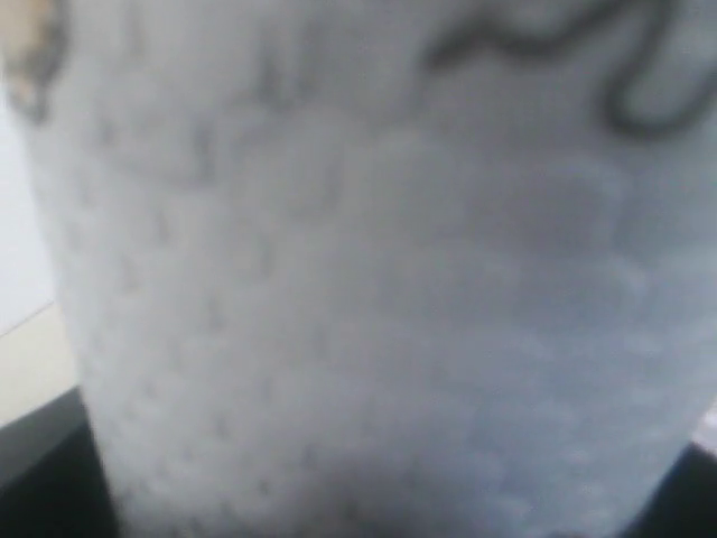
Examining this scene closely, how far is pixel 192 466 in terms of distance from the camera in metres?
0.061

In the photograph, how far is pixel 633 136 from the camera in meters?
0.045

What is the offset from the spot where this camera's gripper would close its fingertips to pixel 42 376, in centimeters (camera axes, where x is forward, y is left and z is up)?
(33.8, 25.9, -7.6)

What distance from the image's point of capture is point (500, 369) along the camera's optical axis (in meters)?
0.053

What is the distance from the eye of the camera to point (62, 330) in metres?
0.498

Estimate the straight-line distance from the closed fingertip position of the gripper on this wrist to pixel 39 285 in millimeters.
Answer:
468

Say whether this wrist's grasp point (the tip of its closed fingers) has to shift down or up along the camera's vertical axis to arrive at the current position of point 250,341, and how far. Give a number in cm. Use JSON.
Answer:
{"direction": "up", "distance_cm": 2.2}

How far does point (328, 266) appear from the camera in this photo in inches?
1.95

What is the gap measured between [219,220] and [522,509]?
4.0cm

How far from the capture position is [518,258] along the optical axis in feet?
0.160

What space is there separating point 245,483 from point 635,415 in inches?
1.66

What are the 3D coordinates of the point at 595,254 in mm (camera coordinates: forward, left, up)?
(49, -21, -1)

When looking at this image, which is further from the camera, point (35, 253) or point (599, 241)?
point (35, 253)

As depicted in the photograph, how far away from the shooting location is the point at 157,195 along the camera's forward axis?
5.0 centimetres

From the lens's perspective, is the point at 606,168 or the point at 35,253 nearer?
the point at 606,168

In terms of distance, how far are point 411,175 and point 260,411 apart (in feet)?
0.094

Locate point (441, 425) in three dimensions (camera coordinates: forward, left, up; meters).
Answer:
(0.055, -0.008, -0.018)

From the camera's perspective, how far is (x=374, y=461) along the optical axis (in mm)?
56

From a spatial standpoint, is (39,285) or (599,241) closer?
(599,241)

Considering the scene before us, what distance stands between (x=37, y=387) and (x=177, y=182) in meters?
0.481

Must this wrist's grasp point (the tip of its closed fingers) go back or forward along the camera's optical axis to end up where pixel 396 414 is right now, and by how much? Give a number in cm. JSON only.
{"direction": "back", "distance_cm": 6.5}

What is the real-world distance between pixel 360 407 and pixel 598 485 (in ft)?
0.096

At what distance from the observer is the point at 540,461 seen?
58mm

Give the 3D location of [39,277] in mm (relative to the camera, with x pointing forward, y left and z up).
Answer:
(489, 278, -29)
